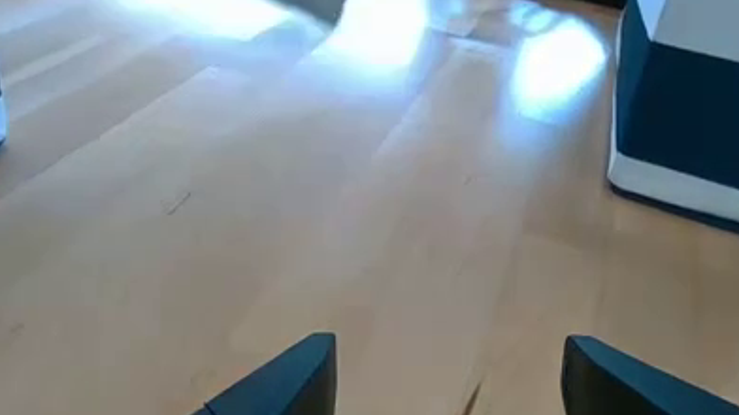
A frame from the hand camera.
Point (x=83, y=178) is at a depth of 315 millimetres.
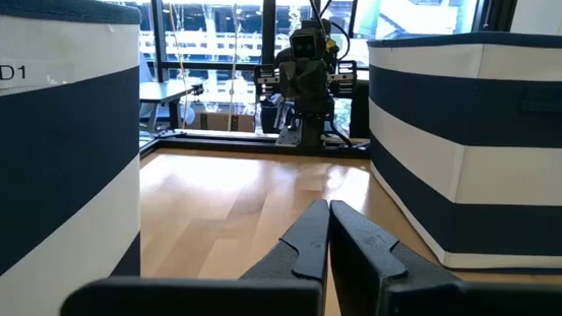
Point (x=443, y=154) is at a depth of 366 millimetres.
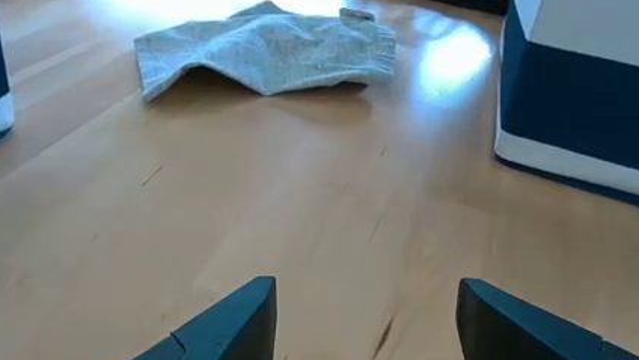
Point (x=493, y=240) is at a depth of 289 millimetres.
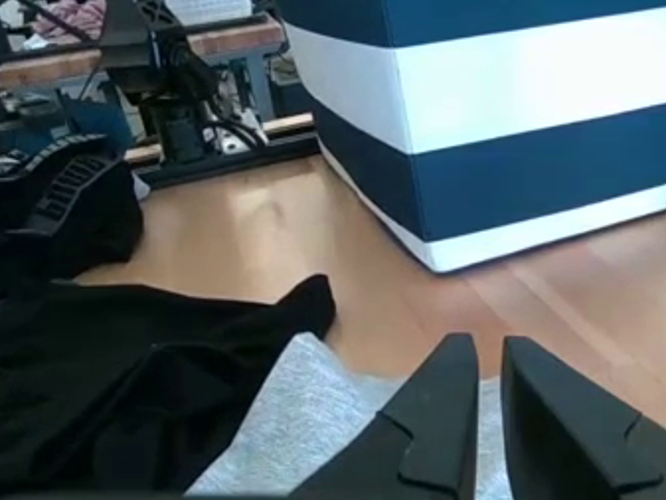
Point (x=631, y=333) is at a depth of 358 millimetres.
